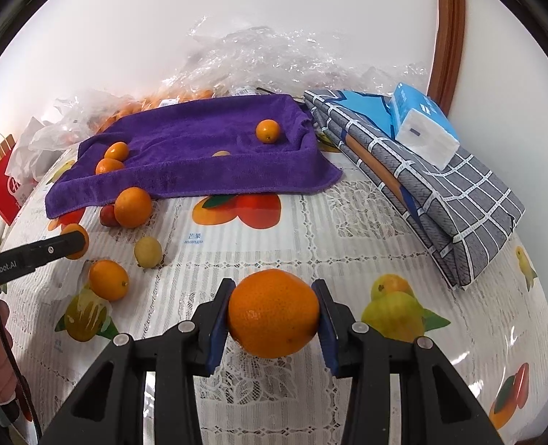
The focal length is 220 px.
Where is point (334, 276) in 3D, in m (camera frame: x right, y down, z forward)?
(0.045, 0.040, 0.159)

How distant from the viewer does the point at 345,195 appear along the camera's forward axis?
0.709 ft

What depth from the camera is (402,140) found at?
0.797ft

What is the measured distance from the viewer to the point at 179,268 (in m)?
0.16

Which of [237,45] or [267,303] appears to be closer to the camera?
[267,303]

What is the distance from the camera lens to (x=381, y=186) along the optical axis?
0.708 ft

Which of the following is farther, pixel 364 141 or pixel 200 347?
pixel 364 141

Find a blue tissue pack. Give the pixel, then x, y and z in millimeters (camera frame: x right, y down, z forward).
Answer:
[423, 126], at (187, -122, 216)

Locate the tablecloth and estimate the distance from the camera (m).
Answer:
(305, 235), 0.185 m

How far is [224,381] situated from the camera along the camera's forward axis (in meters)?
0.11

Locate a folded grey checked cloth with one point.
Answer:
(431, 184)

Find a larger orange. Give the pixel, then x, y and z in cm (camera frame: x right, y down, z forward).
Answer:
(273, 314), at (0.0, 3.6, 8.4)

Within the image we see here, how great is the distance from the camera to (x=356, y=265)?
0.17 meters

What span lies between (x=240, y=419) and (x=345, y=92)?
419mm

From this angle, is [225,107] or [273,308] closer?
[273,308]

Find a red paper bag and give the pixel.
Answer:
(4,184)

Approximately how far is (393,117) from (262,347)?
0.35 m

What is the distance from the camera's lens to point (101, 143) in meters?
0.27

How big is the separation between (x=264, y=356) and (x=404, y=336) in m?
0.10

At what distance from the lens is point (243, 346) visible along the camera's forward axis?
0.09m

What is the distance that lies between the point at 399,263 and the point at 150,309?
0.20 meters

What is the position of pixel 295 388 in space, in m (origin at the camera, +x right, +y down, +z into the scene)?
(0.012, 0.097, 0.103)
